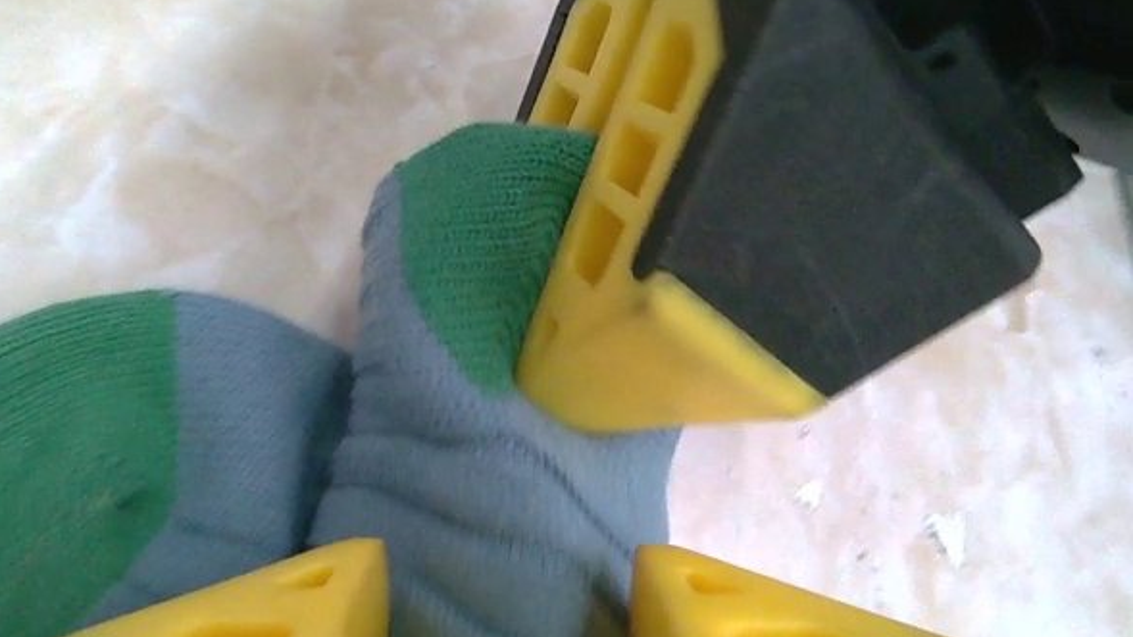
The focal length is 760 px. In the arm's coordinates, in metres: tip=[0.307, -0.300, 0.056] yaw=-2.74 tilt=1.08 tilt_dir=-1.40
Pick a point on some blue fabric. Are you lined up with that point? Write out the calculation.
Blue fabric: pixel (479, 493)
Going straight down, the gripper lands at: (511, 581)
Gap right in the picture ≈ -0.006 m
Gap up in the picture ≈ 0.010 m
Picture right, in the arm's axes = (cos(yaw), sin(yaw)) = (cos(-2.74), sin(-2.74)) = (-0.920, -0.391)
Picture up, in the arm's axes = (-sin(yaw), cos(yaw)) = (0.391, -0.920)
Move = gap right × picture right + gap up × picture up = -0.006 × (-0.920, -0.391) + 0.010 × (0.391, -0.920) = (0.009, -0.007) m
Goal = tip + move = (0.307, -0.300) + (0.009, -0.007) = (0.316, -0.307) m
Length of the move = √(0.009² + (-0.007)²) = 0.011 m
Lined up (within 0.02 m)? 0.011 < 0.02, so yes
